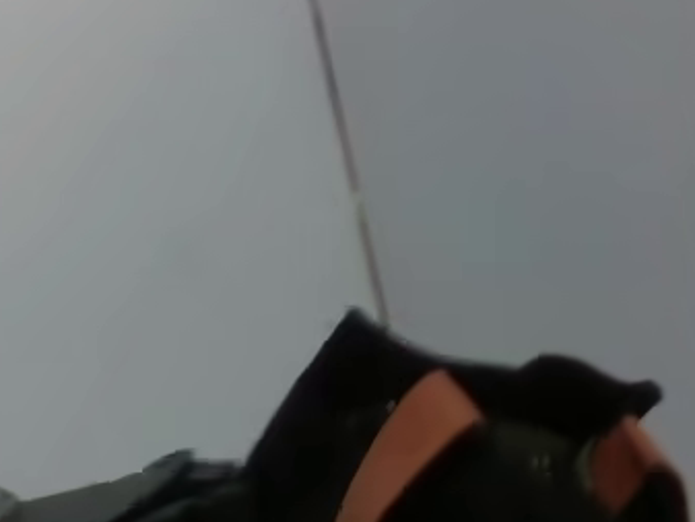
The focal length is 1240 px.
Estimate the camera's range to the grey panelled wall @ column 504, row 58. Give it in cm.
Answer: 87.5 cm
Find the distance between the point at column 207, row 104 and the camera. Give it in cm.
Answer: 100.7 cm
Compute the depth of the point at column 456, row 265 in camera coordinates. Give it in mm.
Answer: 953 mm
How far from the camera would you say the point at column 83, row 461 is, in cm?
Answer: 91.0 cm
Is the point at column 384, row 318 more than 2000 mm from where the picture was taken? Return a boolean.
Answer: false
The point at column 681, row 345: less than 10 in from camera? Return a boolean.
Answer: false
